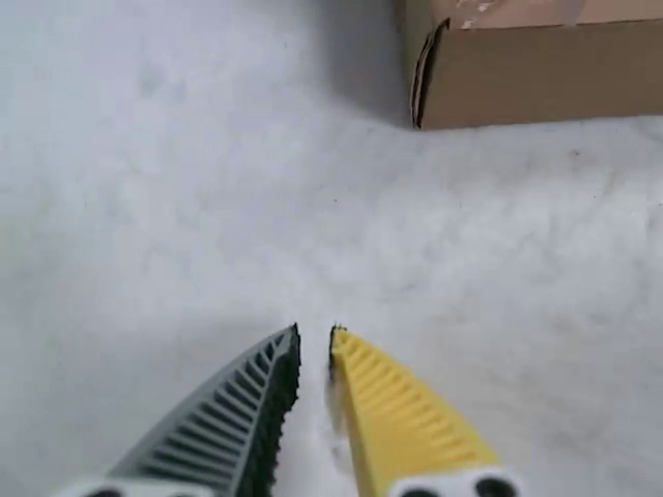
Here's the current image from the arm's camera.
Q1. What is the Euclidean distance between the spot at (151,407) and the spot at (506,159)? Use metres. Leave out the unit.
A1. 0.150

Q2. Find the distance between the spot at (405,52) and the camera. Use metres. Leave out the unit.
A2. 0.178

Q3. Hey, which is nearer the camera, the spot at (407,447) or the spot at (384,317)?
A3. spot at (407,447)

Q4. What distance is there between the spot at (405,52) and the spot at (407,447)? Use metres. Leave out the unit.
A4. 0.145

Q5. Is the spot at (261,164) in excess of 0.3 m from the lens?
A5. no

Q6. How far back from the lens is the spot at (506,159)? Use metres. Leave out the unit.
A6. 0.173

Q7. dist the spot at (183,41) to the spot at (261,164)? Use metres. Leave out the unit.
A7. 0.067

